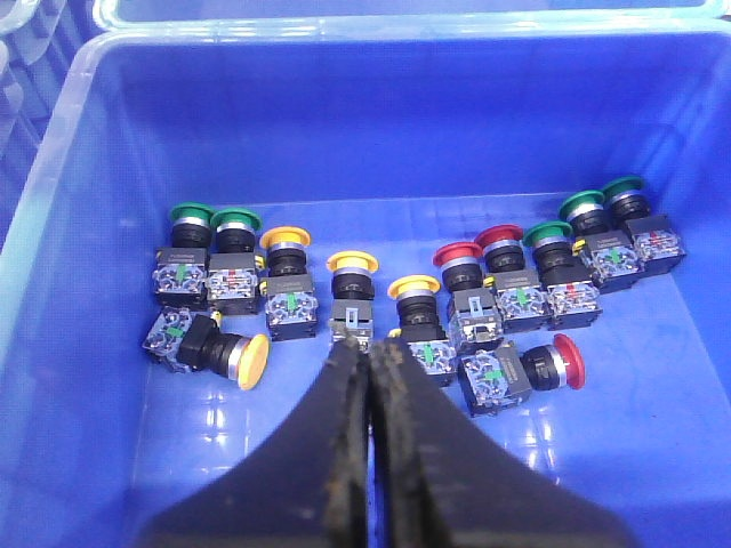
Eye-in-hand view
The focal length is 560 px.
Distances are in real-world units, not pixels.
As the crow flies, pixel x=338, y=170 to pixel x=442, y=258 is 11 centimeters.
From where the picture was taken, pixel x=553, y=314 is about 40 centimeters away.
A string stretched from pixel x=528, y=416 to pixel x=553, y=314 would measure 7 centimeters.
